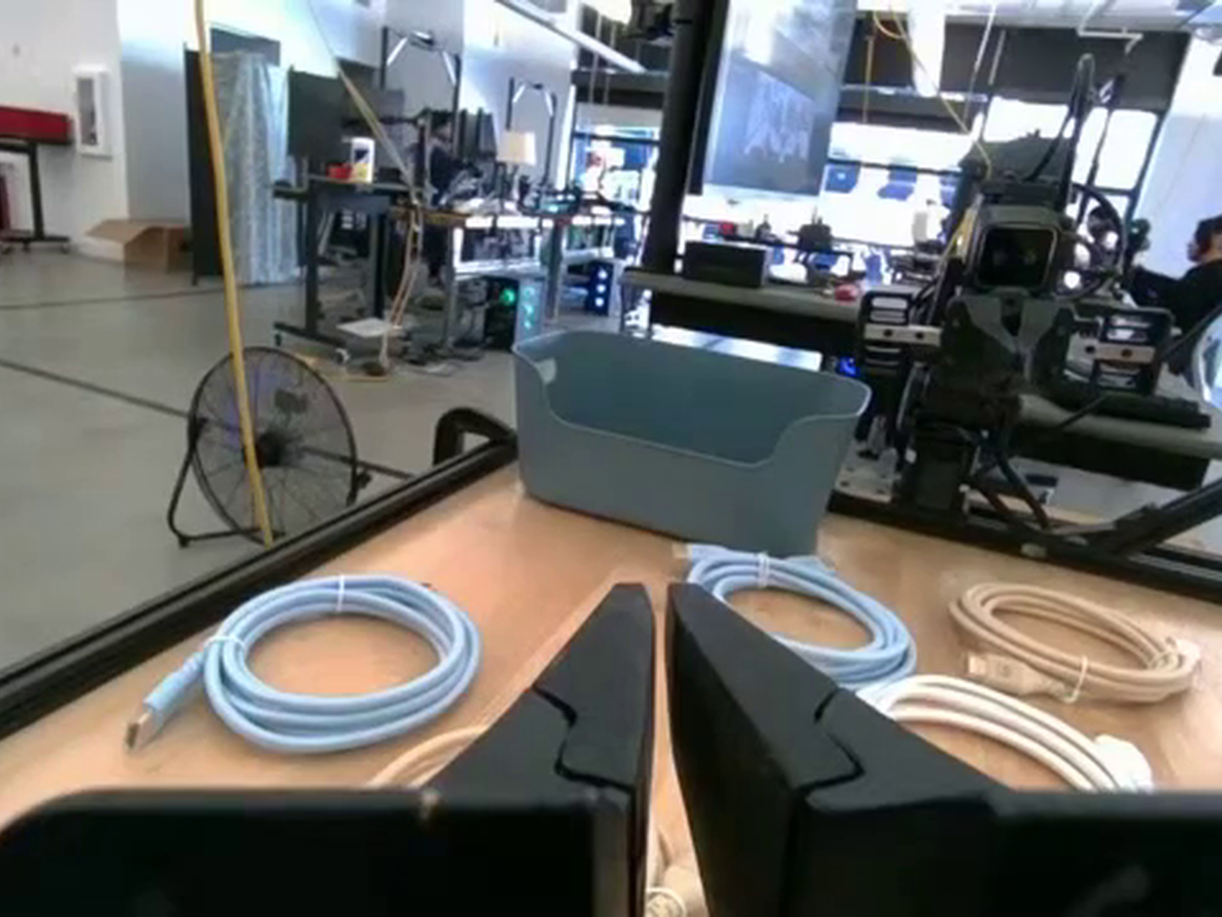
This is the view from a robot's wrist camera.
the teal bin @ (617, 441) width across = 24 centimeters
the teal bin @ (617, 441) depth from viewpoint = 62 centimeters
